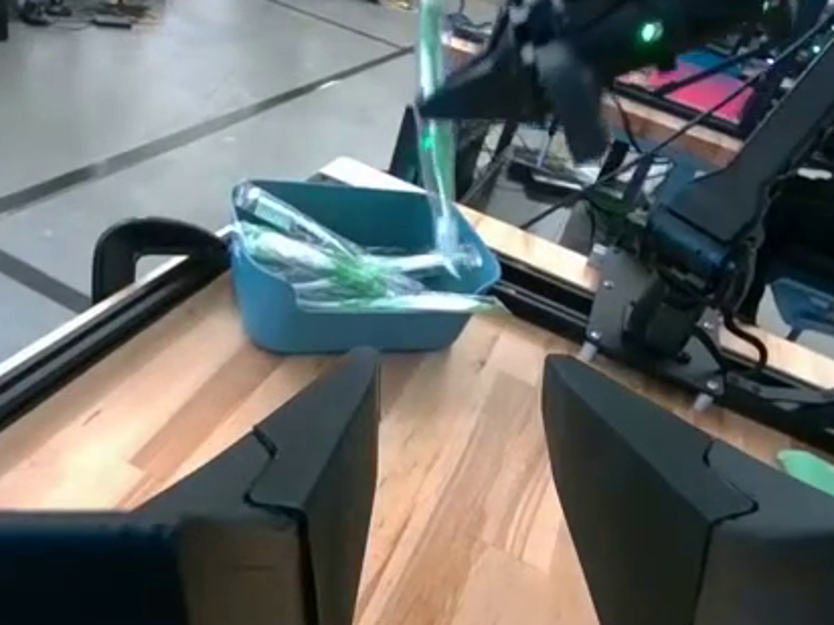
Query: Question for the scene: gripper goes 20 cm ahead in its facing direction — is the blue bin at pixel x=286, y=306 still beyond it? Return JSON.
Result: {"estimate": true}
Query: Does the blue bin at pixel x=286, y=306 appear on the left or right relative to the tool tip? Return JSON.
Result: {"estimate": "left"}
